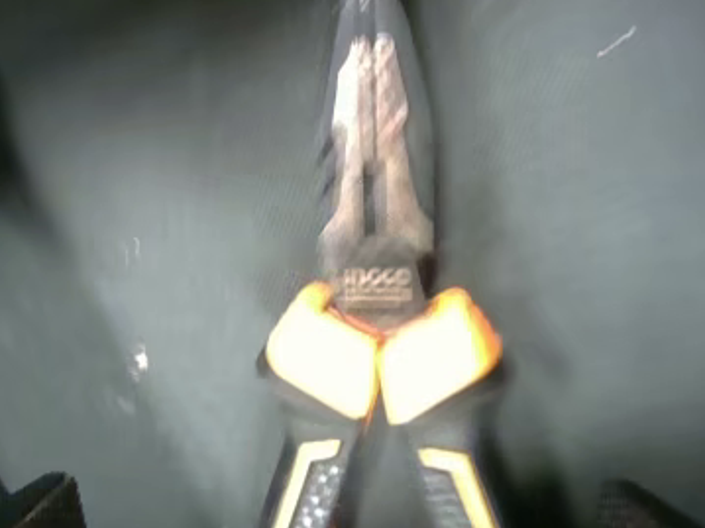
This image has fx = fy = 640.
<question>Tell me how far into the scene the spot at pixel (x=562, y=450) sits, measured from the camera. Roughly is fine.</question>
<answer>around 0.12 m</answer>
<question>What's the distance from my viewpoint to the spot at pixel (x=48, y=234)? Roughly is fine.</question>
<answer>around 0.13 m</answer>
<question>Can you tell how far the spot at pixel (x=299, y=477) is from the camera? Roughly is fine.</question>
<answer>around 0.11 m</answer>
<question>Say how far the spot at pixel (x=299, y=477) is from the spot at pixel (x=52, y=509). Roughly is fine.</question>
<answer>around 0.04 m</answer>
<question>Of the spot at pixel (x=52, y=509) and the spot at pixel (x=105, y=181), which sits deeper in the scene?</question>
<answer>the spot at pixel (x=105, y=181)</answer>
